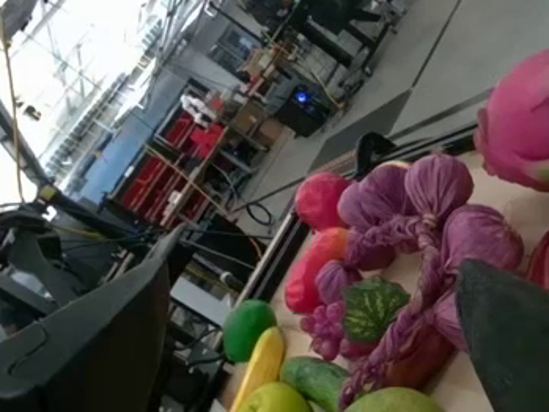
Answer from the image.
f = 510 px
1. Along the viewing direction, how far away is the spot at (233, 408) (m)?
0.543 metres
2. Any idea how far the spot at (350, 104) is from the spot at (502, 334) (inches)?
148.6 inches
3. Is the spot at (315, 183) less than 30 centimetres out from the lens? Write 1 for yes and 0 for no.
0
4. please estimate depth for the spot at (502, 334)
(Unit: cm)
8.9 centimetres
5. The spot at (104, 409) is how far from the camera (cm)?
7.6 centimetres
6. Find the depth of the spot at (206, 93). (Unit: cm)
442.2 centimetres
